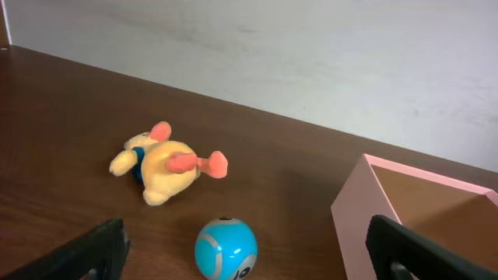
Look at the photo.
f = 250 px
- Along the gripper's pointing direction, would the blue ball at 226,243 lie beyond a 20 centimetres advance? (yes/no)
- no
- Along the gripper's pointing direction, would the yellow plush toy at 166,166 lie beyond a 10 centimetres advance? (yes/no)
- yes
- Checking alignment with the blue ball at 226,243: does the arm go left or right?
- Left, that's it.
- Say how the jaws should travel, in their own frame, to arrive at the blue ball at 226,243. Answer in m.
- It's 0.020 metres left, 0.102 metres down and 0.084 metres forward.
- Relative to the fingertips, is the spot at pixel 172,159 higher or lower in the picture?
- In the picture, the spot at pixel 172,159 appears higher than the fingertips.
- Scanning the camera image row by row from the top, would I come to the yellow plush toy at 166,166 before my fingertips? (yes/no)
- Yes.
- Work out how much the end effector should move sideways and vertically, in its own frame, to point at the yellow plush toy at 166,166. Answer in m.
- You'd move 0.084 metres left and 0.063 metres down.
